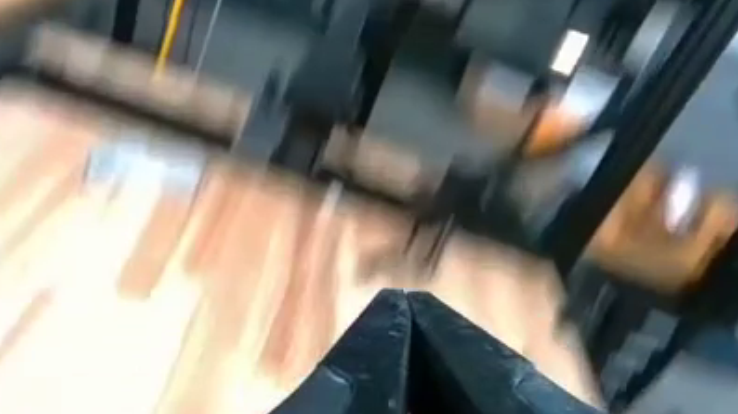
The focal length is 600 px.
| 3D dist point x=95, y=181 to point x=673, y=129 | 646 mm. |
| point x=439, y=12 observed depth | 509 mm. |
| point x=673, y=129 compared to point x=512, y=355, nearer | Point x=512, y=355. |
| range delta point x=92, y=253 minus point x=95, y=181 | -78 mm. |
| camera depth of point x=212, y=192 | 624 mm. |
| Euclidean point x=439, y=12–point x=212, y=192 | 291 mm. |
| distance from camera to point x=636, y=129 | 670 mm. |
